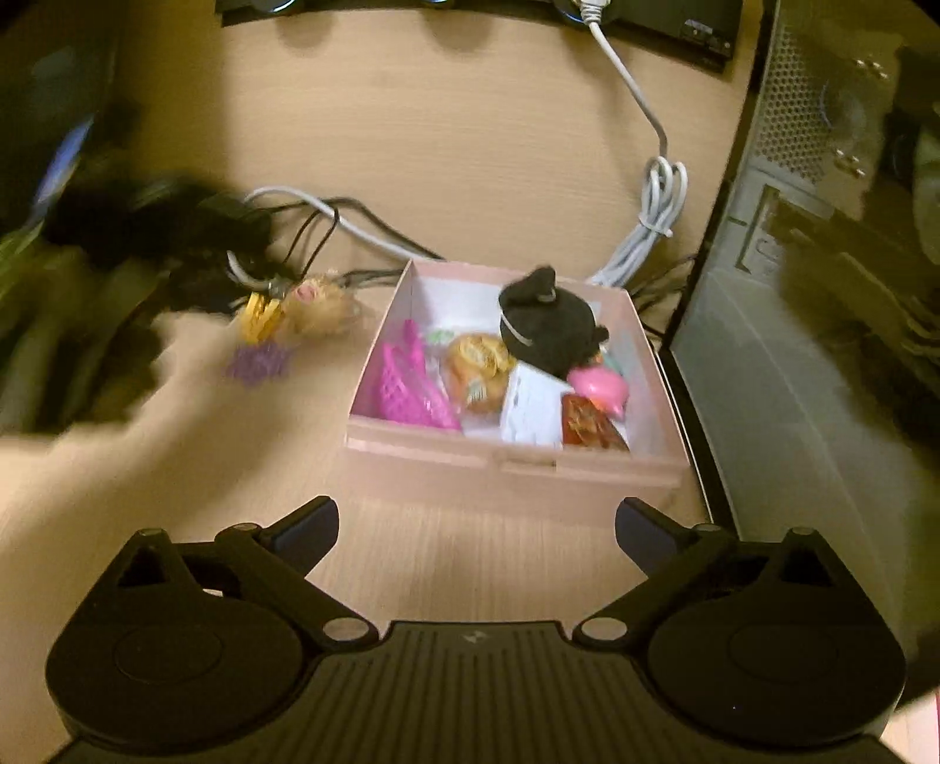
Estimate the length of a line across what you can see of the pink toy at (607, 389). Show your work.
Actual size ≈ 4.8 cm
Edges: (576, 368), (626, 403)
Size in the image = √((626 - 576)² + (403 - 368)²) = 61 px
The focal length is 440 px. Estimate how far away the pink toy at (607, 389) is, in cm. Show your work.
Distance from the camera = focal length × actual size / size in the image = 440 × 4.8 / 61 = 34.6 cm
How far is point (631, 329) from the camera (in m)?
0.363
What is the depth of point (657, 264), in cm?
43.4
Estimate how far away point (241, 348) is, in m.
0.347
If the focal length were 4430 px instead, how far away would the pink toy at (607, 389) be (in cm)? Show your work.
Distance from the camera = focal length × actual size / size in the image = 4430 × 4.8 / 61 = 348.6 cm
